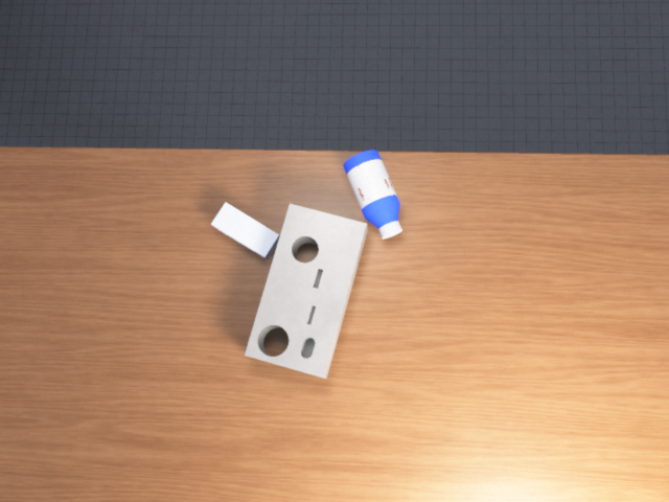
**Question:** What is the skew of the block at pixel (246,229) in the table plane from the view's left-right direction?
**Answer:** 32 degrees

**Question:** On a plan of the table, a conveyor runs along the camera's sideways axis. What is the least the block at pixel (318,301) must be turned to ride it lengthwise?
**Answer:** 74 degrees

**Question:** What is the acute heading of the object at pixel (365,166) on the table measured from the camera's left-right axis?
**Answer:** 68 degrees

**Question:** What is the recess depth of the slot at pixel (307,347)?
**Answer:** 2 centimetres

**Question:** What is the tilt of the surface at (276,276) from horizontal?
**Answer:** 0 degrees

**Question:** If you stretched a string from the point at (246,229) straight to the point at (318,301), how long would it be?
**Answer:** 15 centimetres

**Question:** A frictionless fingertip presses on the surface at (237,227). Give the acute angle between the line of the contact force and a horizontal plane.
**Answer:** 90 degrees

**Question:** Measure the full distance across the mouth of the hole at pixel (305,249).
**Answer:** 4 centimetres

